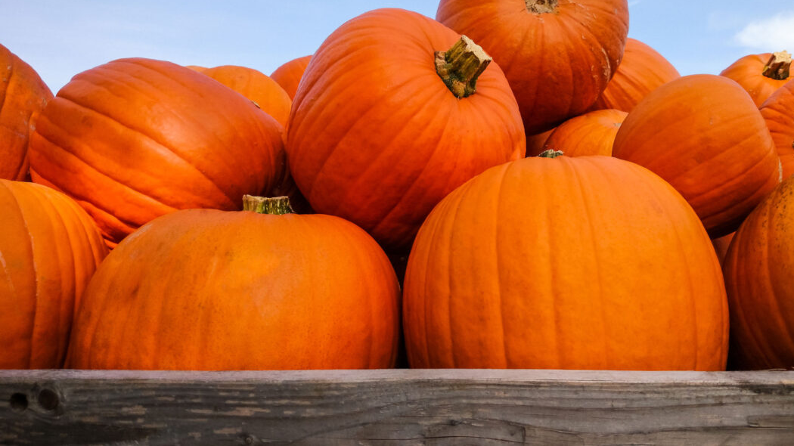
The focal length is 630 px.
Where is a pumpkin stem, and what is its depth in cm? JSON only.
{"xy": [461, 66], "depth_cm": 67.3}
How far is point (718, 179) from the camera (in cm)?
65.3
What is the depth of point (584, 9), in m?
0.880
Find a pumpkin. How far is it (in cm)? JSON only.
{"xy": [240, 296], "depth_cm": 51.7}
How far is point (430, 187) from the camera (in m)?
0.653
